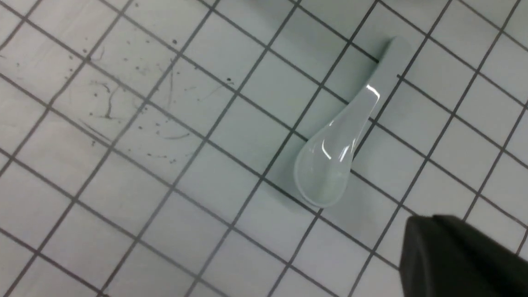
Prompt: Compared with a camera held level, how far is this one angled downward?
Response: 82°.

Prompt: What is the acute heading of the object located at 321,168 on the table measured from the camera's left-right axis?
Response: 61°.

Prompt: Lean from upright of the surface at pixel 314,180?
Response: 85°.

